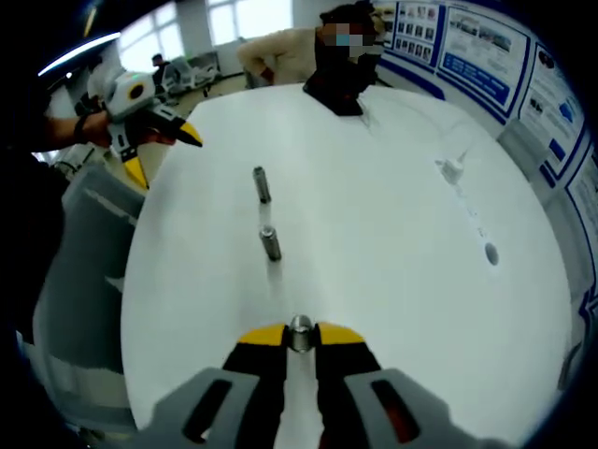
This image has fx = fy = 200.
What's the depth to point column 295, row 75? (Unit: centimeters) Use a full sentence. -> The camera is separated from point column 295, row 75 by 66.5 centimeters.
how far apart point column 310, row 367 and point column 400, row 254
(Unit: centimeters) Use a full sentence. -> Point column 310, row 367 and point column 400, row 254 sit about 16.6 centimeters from each other.
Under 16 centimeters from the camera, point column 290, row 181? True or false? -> false
